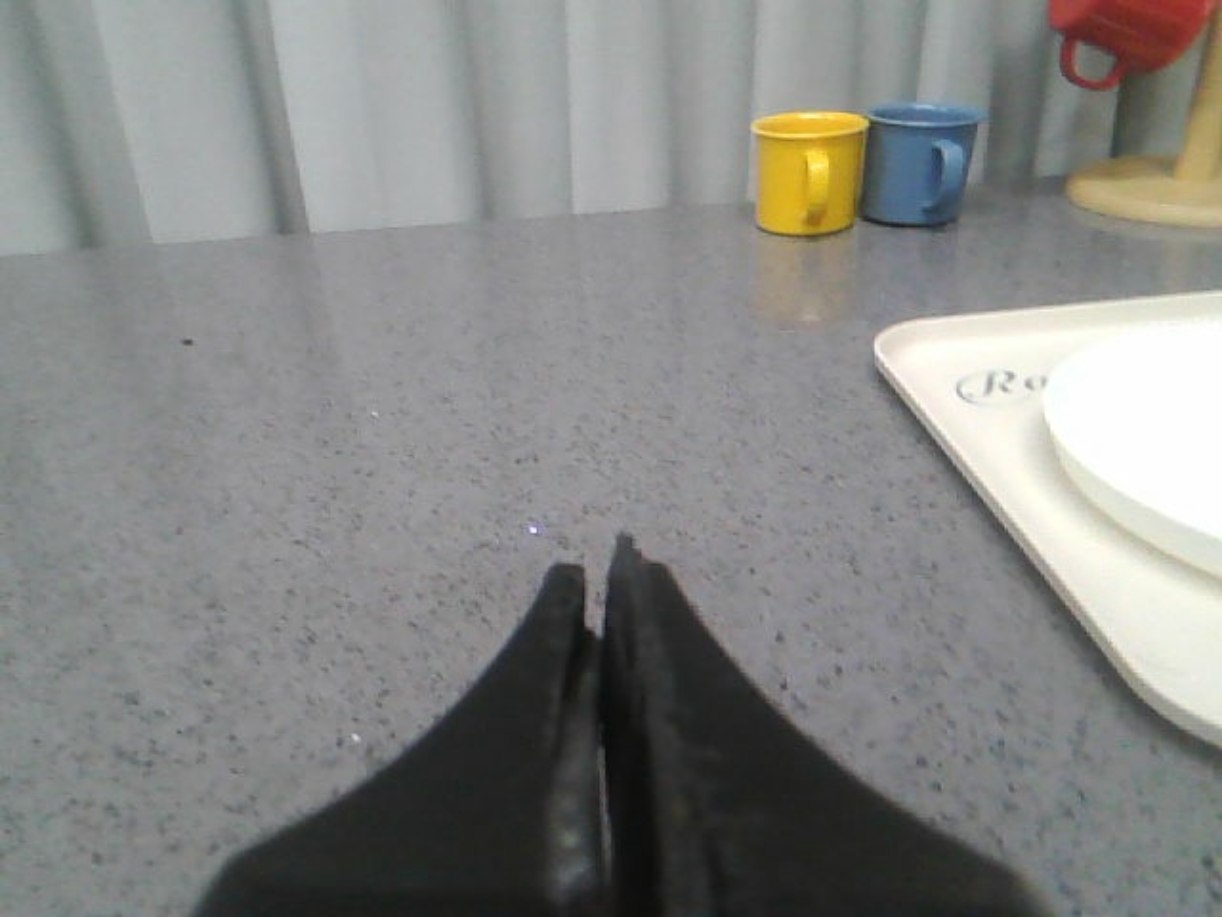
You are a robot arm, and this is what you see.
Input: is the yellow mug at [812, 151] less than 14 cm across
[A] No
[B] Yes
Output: B
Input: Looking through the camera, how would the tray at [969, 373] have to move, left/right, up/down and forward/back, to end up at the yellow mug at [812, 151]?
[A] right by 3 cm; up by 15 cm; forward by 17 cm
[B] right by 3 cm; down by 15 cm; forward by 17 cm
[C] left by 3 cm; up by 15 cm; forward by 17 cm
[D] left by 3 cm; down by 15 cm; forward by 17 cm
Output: C
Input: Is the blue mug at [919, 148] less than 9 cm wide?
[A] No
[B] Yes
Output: B
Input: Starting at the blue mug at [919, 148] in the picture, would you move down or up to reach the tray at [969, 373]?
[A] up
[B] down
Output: B
